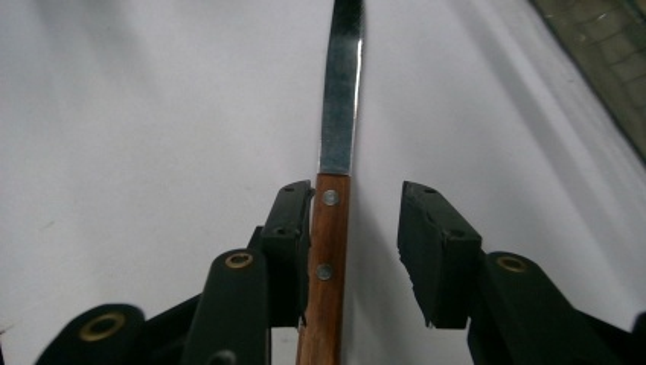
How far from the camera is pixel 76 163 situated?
0.476ft

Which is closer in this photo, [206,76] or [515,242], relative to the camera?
[515,242]

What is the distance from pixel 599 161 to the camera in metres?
0.129

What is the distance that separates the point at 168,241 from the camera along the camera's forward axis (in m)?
0.135

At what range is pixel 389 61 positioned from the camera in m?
0.144

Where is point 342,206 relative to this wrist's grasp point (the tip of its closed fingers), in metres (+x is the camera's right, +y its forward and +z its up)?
(-0.002, 0.011, -0.002)

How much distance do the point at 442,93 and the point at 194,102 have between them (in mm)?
108

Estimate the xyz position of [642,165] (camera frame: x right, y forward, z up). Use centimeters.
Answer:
(11.8, 12.1, 0.6)

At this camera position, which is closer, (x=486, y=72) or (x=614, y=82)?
(x=614, y=82)

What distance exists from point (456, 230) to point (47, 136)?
0.174 meters

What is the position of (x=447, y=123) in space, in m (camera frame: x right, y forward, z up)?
(0.051, 0.136, 0.024)

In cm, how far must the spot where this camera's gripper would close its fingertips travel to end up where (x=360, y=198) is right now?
2.1

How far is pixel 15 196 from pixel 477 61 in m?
0.209

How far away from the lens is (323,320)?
9.8cm

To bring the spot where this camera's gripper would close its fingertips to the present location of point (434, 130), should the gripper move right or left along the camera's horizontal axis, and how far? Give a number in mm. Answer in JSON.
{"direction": "right", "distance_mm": 37}

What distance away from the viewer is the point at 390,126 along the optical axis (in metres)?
0.138

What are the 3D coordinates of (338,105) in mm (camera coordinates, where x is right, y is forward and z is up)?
(7, 140, 32)

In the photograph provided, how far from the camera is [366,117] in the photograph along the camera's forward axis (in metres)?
0.139

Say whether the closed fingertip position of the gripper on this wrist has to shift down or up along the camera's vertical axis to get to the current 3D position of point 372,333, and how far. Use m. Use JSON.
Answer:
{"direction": "down", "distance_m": 0.050}

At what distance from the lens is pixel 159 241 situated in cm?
13.5

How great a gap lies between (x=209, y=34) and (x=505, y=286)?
0.154 m

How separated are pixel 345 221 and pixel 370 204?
0.016 metres

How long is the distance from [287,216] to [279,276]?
14 mm

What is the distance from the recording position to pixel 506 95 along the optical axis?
0.137 meters
